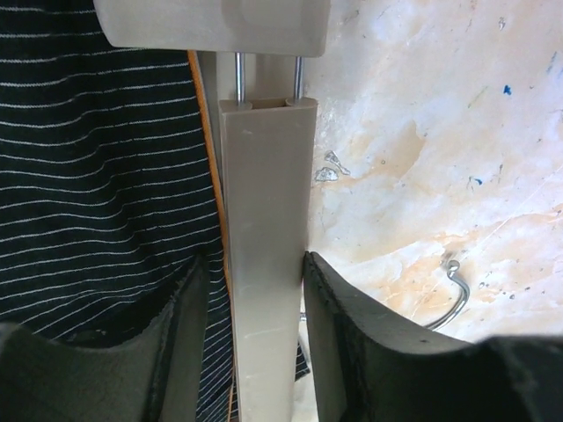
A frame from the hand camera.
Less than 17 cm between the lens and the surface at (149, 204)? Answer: yes
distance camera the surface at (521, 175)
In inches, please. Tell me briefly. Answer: The range from the camera to the surface at (521, 175) is 5.9 in.
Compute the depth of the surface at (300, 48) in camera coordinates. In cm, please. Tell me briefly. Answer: In camera coordinates, the surface at (300, 48) has a depth of 9.6 cm.
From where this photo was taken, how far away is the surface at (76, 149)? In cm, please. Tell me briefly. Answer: In camera coordinates, the surface at (76, 149) has a depth of 10.0 cm.
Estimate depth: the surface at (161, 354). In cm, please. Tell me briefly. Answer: Looking through the camera, the surface at (161, 354) is about 6.4 cm away.
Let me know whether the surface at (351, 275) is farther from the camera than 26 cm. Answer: no
